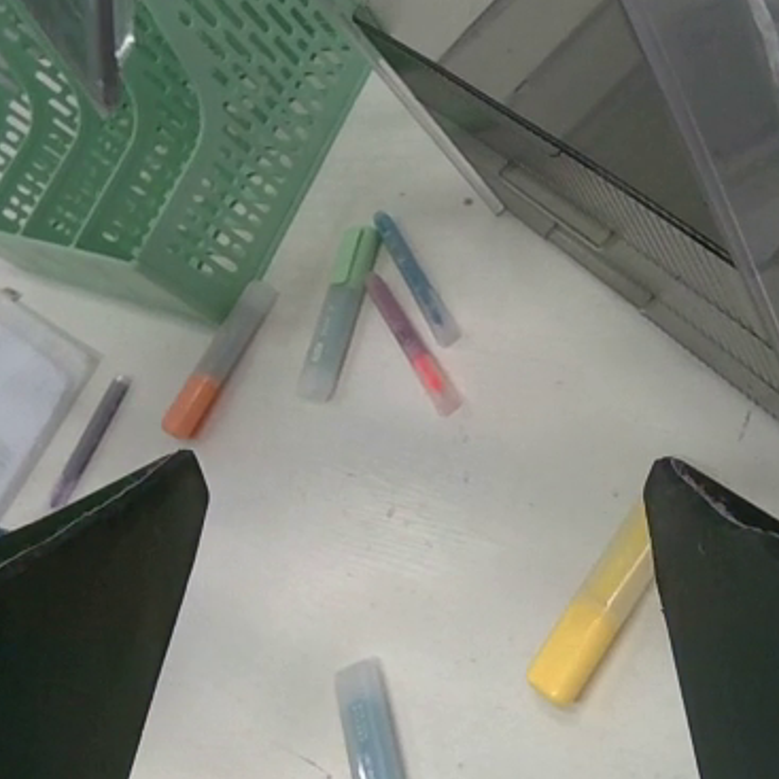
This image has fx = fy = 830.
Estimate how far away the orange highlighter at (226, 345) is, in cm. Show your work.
Real span ≈ 12.0 cm
Endpoints: (174, 437), (263, 283)
Span in the image = √((263 − 174)² + (437 − 283)²) = 178 px
Depth = focal length × real span / span in the image = 830 × 12.0 / 178 = 56.0 cm
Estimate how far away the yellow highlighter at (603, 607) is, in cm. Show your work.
Real span ≈ 2.2 cm
Endpoints: (578, 591), (622, 619)
Span in the image = √((622 − 578)² + (619 − 591)²) = 52 px
Depth = focal length × real span / span in the image = 830 × 2.2 / 52 = 35.1 cm
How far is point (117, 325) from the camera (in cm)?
65.3
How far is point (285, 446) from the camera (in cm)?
50.6
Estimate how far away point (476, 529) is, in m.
0.415
